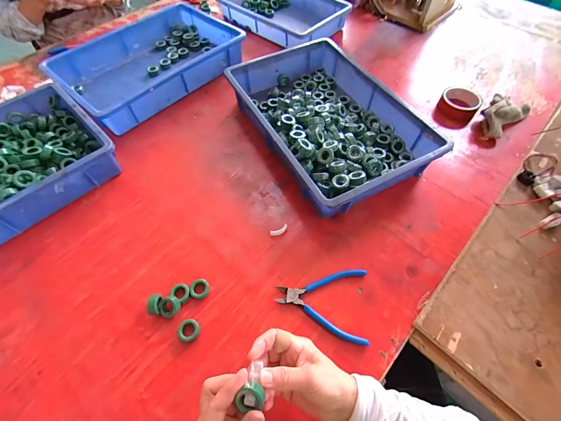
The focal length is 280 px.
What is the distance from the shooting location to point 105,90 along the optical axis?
733 mm

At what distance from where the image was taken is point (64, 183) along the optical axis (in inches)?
19.93

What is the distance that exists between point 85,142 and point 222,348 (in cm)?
50.1

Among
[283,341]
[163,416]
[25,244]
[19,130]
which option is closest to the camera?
[283,341]

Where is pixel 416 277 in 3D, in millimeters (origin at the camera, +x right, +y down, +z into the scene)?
(228, 113, 464)

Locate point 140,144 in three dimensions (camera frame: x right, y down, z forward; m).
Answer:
(-0.318, -0.150, 0.626)

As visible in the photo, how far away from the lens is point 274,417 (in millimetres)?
363

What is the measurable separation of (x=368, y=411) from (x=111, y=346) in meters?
0.360

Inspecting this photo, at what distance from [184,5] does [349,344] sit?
981 mm

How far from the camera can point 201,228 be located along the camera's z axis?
1.692 feet

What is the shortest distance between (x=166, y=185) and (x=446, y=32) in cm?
102.2

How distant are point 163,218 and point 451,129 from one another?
0.658 meters

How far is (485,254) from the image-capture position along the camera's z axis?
0.470 meters

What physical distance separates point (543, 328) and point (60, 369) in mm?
707

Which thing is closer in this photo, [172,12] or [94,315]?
[94,315]

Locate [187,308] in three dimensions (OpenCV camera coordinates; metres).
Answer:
(-0.147, 0.155, 0.438)

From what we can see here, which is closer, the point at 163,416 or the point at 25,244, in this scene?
the point at 163,416

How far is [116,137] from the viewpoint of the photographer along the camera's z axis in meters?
0.635

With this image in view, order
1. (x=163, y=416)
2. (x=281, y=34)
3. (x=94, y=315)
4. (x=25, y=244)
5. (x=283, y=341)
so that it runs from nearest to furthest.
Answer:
1. (x=283, y=341)
2. (x=163, y=416)
3. (x=94, y=315)
4. (x=25, y=244)
5. (x=281, y=34)

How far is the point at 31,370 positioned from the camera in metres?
0.396

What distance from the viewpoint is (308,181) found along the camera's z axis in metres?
0.475

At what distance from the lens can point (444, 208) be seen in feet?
1.740
